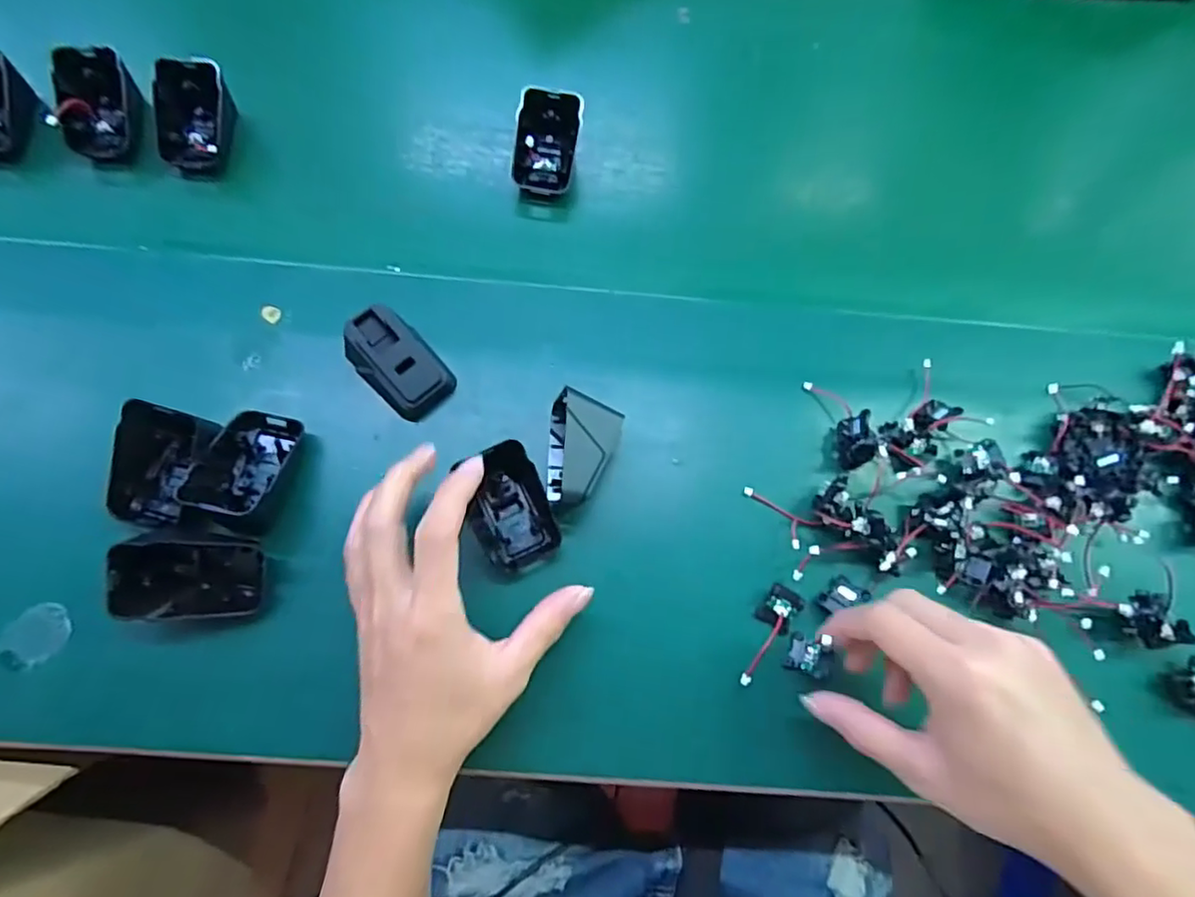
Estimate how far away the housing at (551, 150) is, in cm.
43.5
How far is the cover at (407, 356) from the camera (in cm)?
37.1
